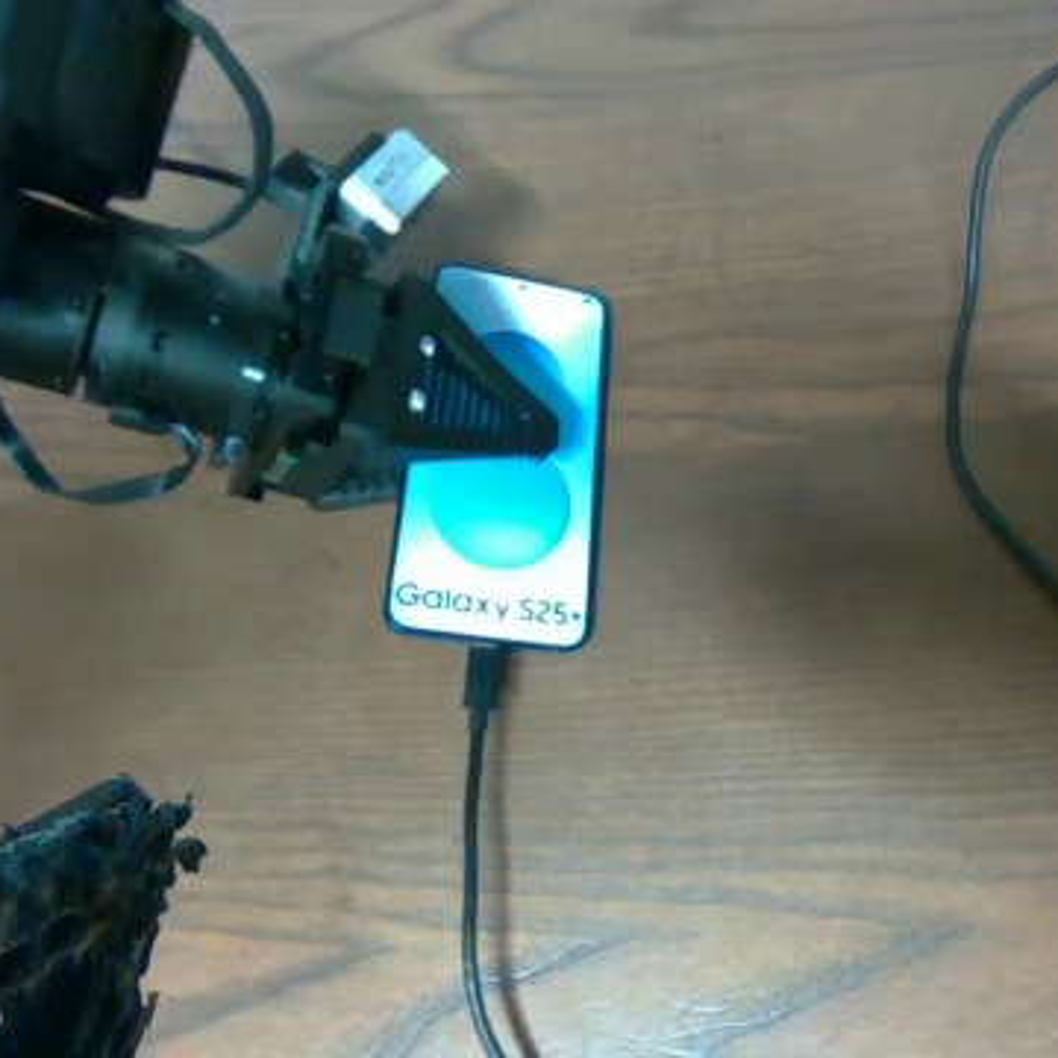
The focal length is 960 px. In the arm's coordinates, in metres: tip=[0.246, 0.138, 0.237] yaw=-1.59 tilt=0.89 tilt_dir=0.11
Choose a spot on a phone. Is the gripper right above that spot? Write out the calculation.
Phone: pixel (501, 515)
Going straight down, the gripper lands at: (738, 954)
Offset right in the picture ≈ -0.084 m
Offset up in the picture ≈ 0.155 m
Picture right, in the arm's axes = (cos(yaw), sin(yaw)) = (cos(-1.59), sin(-1.59)) = (-0.019, -1.000)
Picture up, in the arm's axes = (-sin(yaw), cos(yaw)) = (1.000, -0.019)
Move = offset right × picture right + offset up × picture up = -0.084 × (-0.019, -1.000) + 0.155 × (1.000, -0.019) = (0.157, 0.081) m
Target = tip + move = (0.246, 0.138) + (0.157, 0.081) = (0.403, 0.219) m
Length of the move = √(0.157² + 0.081²) = 0.177 m
Lined up (within 0.02 m)? 0.177 ≥ 0.02, so no
